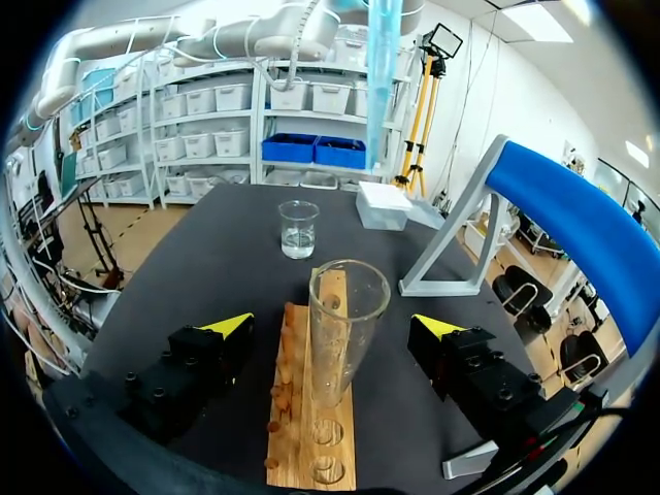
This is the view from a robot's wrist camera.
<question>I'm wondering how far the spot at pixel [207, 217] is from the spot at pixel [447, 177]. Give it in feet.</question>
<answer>8.4</answer>
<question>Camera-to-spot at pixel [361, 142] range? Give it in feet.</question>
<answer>6.4</answer>
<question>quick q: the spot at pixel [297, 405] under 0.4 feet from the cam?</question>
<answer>No.</answer>
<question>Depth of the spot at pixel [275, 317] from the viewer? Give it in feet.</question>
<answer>0.9</answer>
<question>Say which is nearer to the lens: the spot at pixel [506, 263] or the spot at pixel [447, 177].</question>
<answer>spot at pixel [506, 263]</answer>
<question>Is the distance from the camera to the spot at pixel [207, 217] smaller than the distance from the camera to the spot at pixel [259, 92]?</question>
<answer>Yes.</answer>
